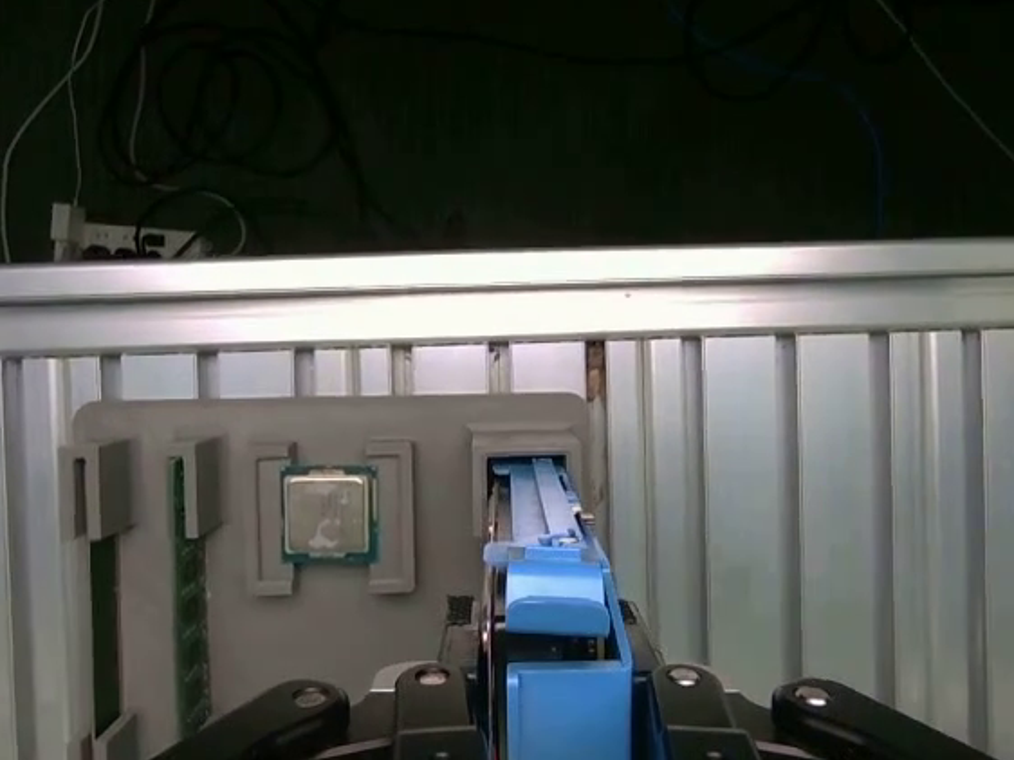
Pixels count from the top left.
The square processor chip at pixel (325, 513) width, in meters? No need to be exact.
Around 0.04 m.

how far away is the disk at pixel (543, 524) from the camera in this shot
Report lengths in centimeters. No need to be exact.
Around 17 cm.

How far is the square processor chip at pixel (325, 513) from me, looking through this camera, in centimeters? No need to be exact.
Around 27 cm.

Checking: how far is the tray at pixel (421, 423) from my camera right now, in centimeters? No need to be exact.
Around 29 cm.

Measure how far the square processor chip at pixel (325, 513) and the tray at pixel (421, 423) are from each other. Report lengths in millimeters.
Around 50 mm.

